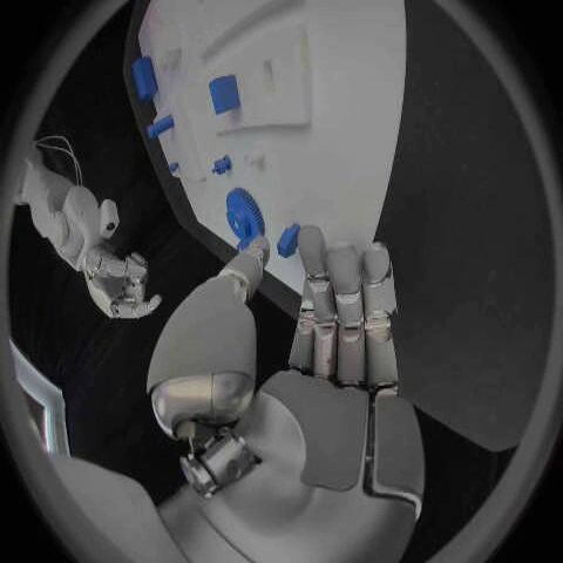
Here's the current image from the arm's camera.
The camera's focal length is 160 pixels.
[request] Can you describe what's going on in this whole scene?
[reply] A grey robotic hand reaches up from the bottom of the view toward a pale surface with several blue parts on it. A second, lighter robotic hand and arm is visible on the left against a dark background. The view is framed by a dark circular edge.
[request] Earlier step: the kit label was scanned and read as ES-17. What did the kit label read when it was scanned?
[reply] The kit label read ES-17.
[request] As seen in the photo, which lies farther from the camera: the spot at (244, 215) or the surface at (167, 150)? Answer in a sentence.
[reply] Measured from the camera, the farther of the spot at (244, 215) and the surface at (167, 150) is the surface at (167, 150).
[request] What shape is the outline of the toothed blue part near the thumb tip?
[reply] Round, like a disc
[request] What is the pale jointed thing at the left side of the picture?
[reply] Another robotic hand and arm
